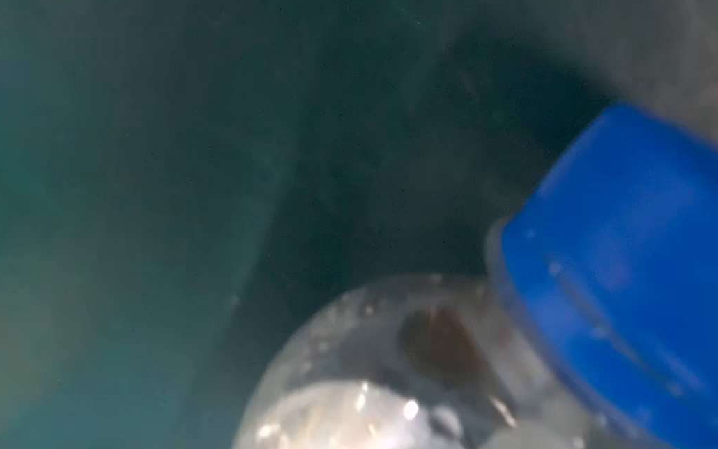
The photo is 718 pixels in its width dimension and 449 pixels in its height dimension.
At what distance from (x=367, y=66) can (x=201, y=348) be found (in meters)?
0.08

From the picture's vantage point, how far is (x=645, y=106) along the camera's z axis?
0.07m

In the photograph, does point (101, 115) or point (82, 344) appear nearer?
point (101, 115)

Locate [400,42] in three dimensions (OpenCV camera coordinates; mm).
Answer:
(7, -26, 76)

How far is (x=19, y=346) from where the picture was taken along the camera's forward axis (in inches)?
5.63

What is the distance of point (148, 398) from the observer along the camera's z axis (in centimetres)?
13.5

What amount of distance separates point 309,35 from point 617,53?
4.6 cm

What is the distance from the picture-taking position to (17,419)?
162mm

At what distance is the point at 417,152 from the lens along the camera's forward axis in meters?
0.08

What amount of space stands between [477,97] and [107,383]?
0.13 m

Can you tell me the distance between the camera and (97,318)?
12.6 cm

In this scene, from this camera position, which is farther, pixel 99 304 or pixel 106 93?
pixel 99 304

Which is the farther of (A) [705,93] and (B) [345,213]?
(B) [345,213]

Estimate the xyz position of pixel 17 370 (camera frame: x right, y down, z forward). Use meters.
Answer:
(-0.109, 0.044, 0.149)

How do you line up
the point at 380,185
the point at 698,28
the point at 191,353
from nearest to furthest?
the point at 698,28, the point at 380,185, the point at 191,353

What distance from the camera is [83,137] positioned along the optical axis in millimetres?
102

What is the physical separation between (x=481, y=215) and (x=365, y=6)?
0.04 m

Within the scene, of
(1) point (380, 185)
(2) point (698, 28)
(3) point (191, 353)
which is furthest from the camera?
(3) point (191, 353)

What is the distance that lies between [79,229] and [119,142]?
0.03 metres

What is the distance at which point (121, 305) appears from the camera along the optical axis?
12.1 cm

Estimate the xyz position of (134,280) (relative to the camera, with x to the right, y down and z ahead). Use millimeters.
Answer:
(-55, 13, 116)

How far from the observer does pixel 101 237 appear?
0.371ft

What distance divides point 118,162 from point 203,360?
0.05m
